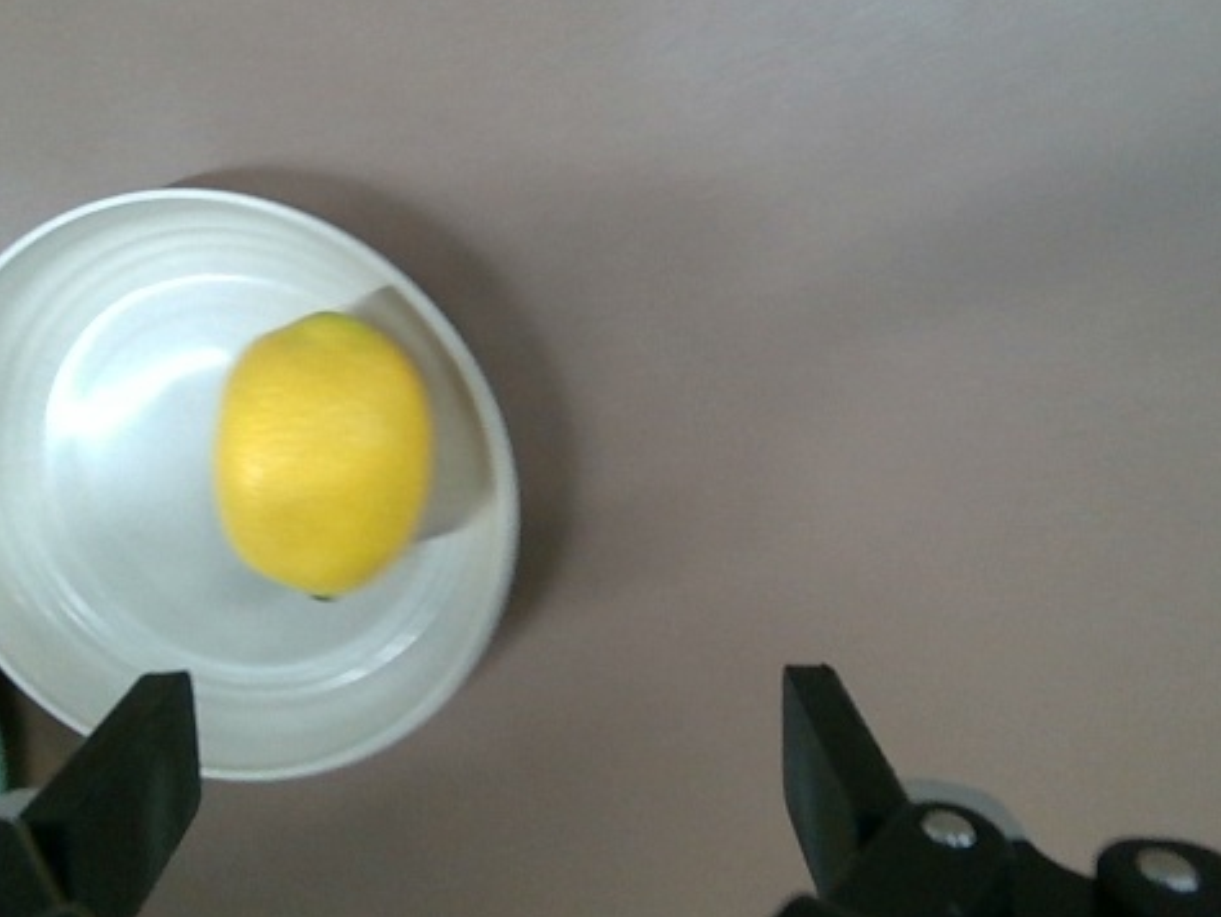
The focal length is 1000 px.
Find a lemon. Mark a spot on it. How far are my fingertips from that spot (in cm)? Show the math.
Where the fingertips would meet: pixel (491, 681), depth ≈ 16.4 cm
Lemon: pixel (325, 410), depth ≈ 27.0 cm
Ahead = object depth − fingertip depth = 27.0 − 16.4 = 10.6 cm
Right of the fingertips ≈ -5.2 cm
Down from the fingertips ≈ -3.5 cm
Distance = √(ahead² + right² + down²) = √(10.6² + (-5.2)² + (-3.5)²) = 12.3 cm
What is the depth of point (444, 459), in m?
0.321
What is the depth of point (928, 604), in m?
0.323
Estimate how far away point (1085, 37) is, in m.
0.288
